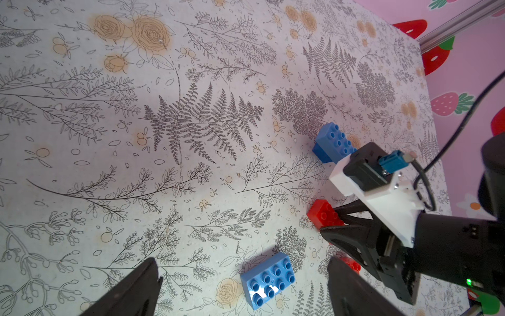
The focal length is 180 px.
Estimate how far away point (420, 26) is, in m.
0.540
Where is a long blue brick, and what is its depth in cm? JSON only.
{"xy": [268, 279], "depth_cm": 20.6}
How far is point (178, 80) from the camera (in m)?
0.217
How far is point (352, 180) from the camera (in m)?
0.171
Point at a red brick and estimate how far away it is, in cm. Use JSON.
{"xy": [324, 213], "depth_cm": 25.7}
